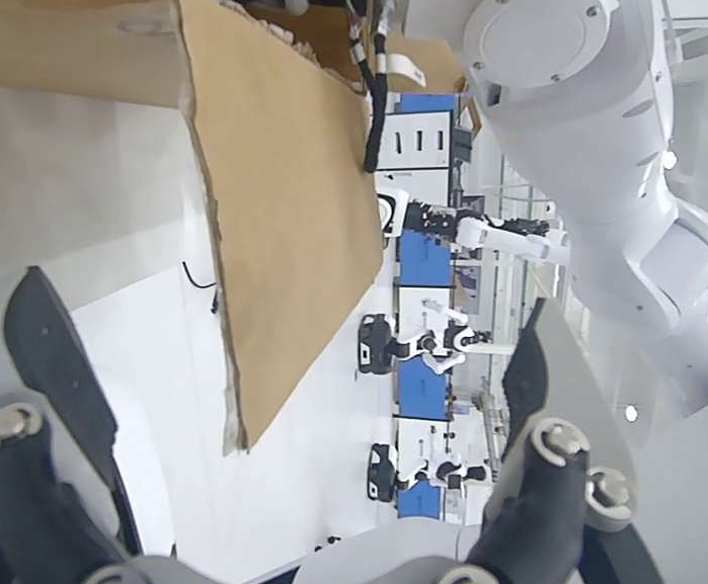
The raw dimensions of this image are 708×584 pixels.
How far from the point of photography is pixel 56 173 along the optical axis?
265mm

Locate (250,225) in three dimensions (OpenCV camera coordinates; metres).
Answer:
(-0.029, -0.019, 0.134)

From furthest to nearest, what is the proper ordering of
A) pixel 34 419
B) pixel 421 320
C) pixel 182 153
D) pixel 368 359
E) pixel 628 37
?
pixel 421 320, pixel 368 359, pixel 182 153, pixel 628 37, pixel 34 419

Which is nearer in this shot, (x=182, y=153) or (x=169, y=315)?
(x=182, y=153)

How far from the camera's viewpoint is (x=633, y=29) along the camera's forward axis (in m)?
0.265

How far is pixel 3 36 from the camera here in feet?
0.437

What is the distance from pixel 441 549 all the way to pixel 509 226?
207.7 centimetres

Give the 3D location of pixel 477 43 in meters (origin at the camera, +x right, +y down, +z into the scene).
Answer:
(0.068, -0.138, 0.271)

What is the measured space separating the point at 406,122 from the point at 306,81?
10.428 ft

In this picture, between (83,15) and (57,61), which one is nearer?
(83,15)

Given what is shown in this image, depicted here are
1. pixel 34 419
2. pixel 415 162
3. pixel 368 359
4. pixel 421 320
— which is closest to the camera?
pixel 34 419

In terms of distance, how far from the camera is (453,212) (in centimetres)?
242.6

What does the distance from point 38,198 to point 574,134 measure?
329 mm

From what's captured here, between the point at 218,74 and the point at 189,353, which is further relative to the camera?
the point at 189,353

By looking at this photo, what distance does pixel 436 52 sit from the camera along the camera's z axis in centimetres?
42.6

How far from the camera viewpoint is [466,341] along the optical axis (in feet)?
19.223

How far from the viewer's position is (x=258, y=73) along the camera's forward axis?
0.474 feet

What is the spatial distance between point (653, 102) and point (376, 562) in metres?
0.465

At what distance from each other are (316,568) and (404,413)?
6065mm

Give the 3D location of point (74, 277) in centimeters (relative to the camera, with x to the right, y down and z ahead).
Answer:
(-17.4, -0.9, 28.2)

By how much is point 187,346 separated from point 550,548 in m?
1.754

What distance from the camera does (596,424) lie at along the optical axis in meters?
0.096

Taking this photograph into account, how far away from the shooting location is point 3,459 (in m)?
0.072
